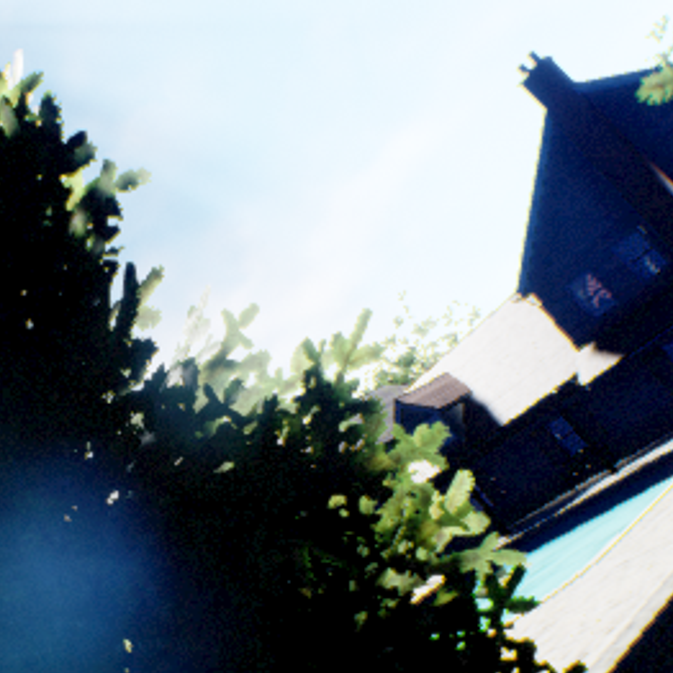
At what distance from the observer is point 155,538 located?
11.9 ft

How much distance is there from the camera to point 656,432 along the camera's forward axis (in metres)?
31.7

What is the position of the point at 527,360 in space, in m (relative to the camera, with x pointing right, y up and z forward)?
(7.09, -1.29, 35.50)

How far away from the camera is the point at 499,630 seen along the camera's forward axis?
149 inches

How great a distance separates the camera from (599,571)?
51.3 feet

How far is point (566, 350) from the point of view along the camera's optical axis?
1328 inches

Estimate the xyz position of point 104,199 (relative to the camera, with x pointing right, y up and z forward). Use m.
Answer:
(-1.45, 0.83, 5.02)

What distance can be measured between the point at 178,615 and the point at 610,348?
2929 cm

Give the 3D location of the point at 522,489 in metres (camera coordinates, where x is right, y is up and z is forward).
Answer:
(7.07, -6.40, 35.07)

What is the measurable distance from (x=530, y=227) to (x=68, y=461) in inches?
1157

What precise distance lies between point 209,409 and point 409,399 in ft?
108

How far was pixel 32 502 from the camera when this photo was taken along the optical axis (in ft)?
11.0

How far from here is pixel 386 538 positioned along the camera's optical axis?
494 centimetres

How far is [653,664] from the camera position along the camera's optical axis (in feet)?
24.8

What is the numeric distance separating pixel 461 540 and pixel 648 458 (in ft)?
37.8

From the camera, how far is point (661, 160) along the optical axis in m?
29.9
